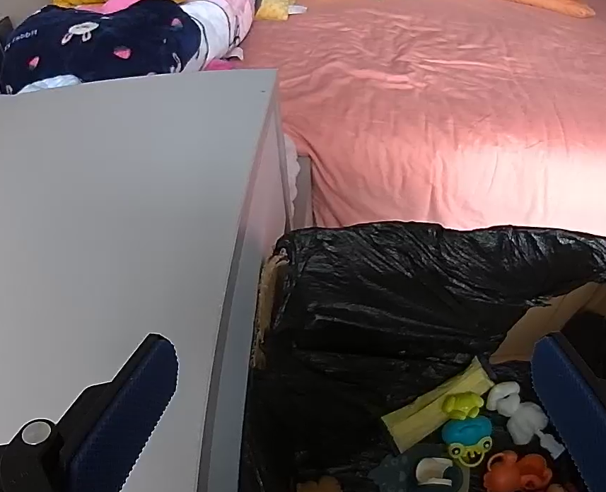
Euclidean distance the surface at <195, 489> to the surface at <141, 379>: 9.8 centimeters.
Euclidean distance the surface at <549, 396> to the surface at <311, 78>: 87.5 centimeters.
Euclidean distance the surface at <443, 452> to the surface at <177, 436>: 33.9 centimeters.
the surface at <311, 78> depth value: 87.2 centimeters.
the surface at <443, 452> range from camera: 41.1 centimeters.
